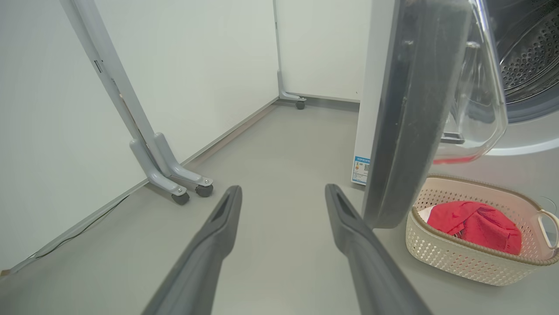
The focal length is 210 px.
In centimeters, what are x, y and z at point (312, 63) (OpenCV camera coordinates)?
(17.4, -58.7, 118.5)

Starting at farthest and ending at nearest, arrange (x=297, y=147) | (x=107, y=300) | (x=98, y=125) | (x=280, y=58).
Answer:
(x=280, y=58) > (x=297, y=147) > (x=98, y=125) > (x=107, y=300)

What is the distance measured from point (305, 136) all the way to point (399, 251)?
61.8 cm

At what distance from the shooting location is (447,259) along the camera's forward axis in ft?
1.619

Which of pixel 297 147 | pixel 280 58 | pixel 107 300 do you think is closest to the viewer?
pixel 107 300

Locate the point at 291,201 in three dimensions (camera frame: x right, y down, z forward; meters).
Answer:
(0.036, 0.106, 0.695)

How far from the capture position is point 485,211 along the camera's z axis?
509 millimetres

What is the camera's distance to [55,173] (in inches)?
23.68

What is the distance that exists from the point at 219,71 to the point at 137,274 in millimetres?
844

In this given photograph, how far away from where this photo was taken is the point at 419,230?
1.591 feet

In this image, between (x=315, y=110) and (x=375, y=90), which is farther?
(x=315, y=110)

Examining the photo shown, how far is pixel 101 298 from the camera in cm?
48.7

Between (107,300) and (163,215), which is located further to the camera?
(163,215)

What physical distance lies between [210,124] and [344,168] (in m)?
0.644

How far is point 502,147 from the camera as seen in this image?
512mm

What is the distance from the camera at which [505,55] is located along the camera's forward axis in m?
0.446

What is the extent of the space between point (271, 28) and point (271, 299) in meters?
1.251

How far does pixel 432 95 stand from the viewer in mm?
118

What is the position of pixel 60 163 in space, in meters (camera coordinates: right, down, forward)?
(-0.658, -0.015, 0.605)

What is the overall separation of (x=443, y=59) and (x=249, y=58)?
1.130 m

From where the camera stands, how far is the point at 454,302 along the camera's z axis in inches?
19.05

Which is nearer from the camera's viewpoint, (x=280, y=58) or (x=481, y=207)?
(x=481, y=207)

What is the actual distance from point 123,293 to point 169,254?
0.415 feet
